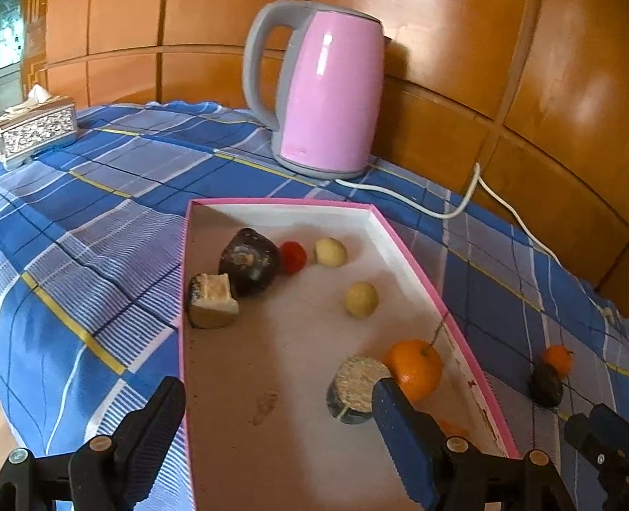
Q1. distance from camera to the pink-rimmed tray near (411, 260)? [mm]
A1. 263

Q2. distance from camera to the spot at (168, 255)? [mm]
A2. 244

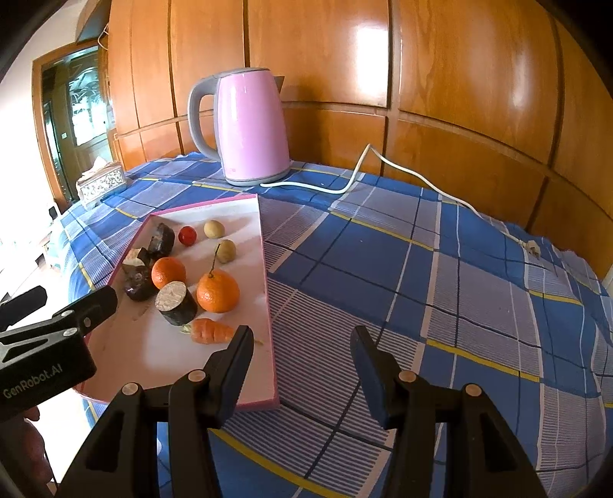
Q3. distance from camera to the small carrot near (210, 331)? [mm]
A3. 175

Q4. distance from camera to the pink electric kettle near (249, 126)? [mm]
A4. 371

